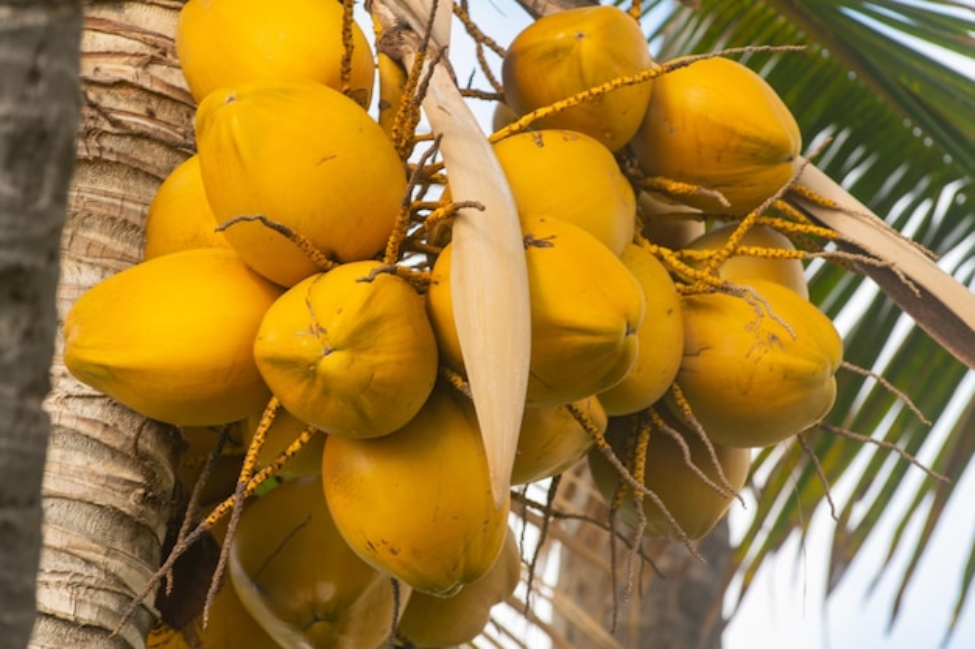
Looking through the camera, the yellow coconut at (175, 336) is about 2.0 m away.
From the lens, the surface at (539, 193) is about 2.2 m away.
Checking the young coconut at (419, 497) against the surface at (558, 67), the one with less depth is the young coconut at (419, 497).
The straight-line distance between the yellow coconut at (175, 336) and the young coconut at (419, 497) is 0.3 m.
From where the picture was taken, the surface at (380, 512) is about 2.0 m away.
